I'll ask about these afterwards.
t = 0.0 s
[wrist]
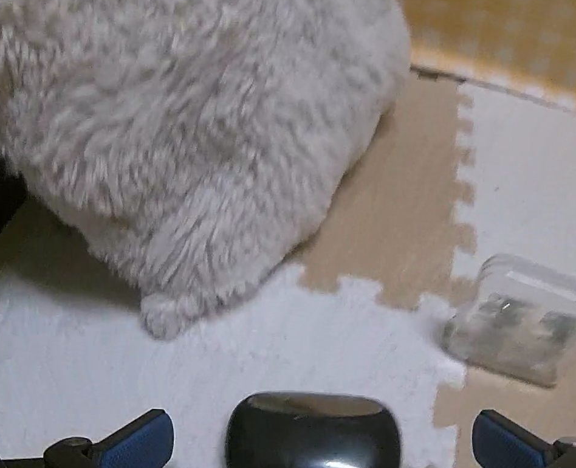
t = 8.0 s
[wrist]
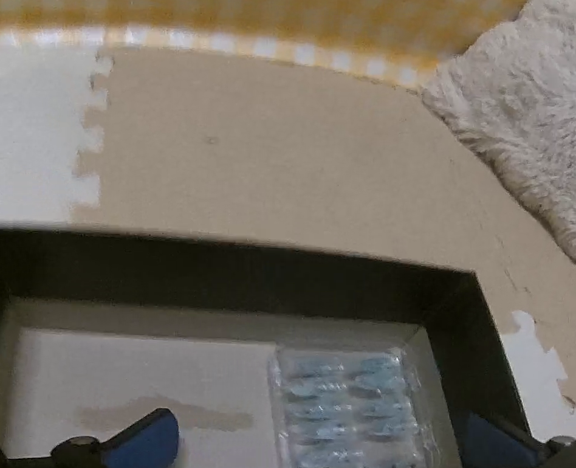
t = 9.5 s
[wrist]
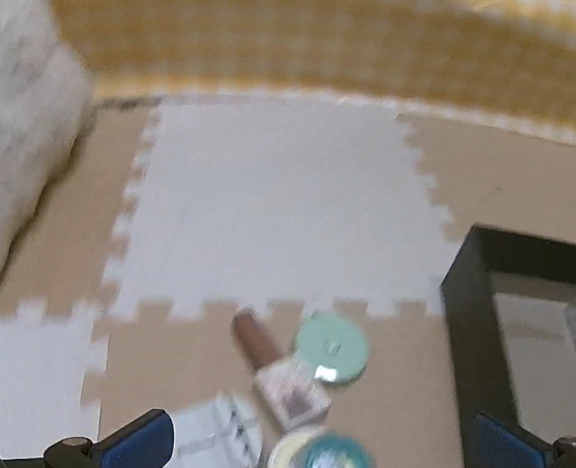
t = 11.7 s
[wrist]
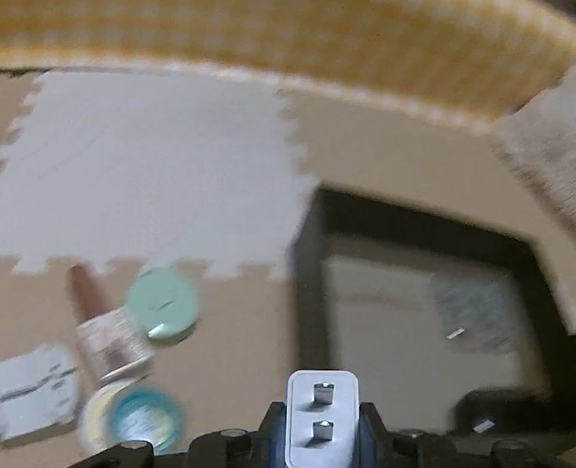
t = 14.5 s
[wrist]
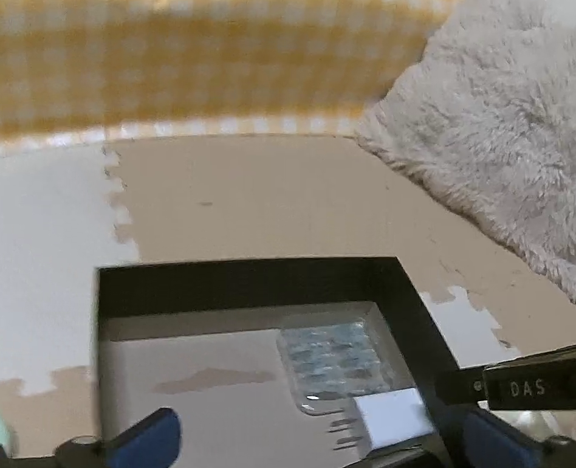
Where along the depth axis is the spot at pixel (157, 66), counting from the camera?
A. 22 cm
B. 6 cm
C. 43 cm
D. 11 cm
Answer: C
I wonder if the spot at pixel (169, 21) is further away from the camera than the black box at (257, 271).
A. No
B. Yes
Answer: B
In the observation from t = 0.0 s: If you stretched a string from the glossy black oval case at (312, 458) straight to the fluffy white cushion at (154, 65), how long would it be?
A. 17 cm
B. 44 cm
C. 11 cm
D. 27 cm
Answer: A
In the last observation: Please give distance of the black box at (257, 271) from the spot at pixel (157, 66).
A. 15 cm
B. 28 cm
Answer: B
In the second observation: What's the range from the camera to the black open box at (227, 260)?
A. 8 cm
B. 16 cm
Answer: B
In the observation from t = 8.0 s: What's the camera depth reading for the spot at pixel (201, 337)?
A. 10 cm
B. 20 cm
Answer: B
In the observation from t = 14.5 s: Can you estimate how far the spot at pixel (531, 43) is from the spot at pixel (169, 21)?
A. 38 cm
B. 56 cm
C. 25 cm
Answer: A
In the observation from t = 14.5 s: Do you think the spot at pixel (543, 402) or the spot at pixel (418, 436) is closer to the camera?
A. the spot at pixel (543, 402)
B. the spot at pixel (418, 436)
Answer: A
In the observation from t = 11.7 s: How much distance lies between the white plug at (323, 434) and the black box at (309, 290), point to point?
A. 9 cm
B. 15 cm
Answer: B
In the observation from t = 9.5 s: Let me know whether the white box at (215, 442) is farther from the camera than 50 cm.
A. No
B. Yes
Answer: A
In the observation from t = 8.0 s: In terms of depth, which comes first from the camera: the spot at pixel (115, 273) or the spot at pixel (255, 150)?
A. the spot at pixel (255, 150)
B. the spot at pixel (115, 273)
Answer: B
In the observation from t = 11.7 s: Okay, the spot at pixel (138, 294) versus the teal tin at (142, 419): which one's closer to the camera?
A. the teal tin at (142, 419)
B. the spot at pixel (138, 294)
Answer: A
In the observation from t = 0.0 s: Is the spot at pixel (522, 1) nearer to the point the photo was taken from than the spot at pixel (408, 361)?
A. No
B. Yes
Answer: A
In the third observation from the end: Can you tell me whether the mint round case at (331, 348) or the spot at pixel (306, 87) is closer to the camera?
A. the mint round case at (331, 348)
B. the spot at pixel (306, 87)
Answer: A
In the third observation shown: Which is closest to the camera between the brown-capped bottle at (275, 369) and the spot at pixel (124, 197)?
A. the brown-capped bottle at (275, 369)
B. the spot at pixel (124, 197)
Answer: A
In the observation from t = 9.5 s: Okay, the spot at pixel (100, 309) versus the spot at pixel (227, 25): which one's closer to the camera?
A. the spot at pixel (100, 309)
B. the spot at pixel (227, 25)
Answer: A
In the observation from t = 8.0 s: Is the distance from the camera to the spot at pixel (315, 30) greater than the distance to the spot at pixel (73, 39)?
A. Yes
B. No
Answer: A
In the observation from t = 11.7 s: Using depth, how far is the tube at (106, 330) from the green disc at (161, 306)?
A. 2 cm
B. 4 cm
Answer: B
